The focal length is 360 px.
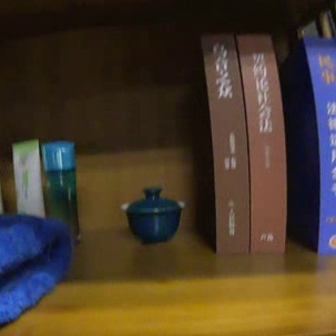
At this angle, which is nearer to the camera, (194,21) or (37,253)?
(37,253)

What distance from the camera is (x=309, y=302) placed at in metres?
0.222

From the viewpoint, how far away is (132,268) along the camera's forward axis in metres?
0.319

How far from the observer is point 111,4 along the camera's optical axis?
47.0cm

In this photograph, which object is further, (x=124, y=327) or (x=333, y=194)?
(x=333, y=194)

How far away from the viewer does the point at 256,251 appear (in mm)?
368

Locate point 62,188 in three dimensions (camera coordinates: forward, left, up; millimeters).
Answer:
(412, 122, -23)

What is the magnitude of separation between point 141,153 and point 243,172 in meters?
0.198

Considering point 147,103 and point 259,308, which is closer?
point 259,308

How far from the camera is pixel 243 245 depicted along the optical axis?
36.7cm

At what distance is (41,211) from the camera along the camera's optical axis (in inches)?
16.68

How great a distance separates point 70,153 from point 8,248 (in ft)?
0.693

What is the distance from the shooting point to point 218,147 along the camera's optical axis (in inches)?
14.63

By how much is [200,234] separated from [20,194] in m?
0.233

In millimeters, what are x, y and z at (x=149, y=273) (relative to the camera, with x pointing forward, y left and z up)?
(302, 16, -104)

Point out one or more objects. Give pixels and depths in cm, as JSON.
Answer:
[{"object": "countertop", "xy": [211, 297], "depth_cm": 24.2}]

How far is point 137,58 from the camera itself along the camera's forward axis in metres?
0.539

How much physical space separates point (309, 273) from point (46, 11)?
0.496 m
